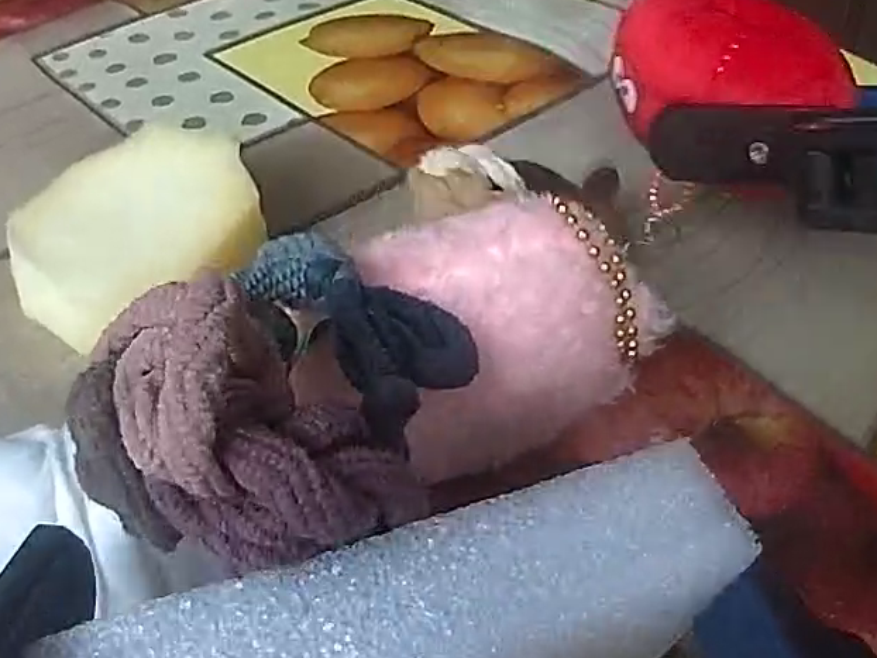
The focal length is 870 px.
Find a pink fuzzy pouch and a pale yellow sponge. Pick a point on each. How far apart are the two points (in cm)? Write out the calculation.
Pink fuzzy pouch: pixel (516, 319), depth ≈ 14.2 cm
Pale yellow sponge: pixel (136, 234), depth ≈ 20.2 cm
Difference across the image ≈ 8.4 cm
Depth difference = 20.2 - 14.2 = 6.0 cm
Total distance = sqrt(difference across the image^2 + depth difference^2) = sqrt(8.4^2 + 6.0^2) = 10.3 cm
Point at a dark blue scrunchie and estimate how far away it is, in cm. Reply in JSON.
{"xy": [389, 347], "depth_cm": 12.2}
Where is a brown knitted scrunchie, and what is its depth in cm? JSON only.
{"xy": [220, 445], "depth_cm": 9.2}
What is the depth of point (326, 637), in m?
0.09
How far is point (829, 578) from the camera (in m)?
0.16
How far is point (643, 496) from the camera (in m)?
0.10
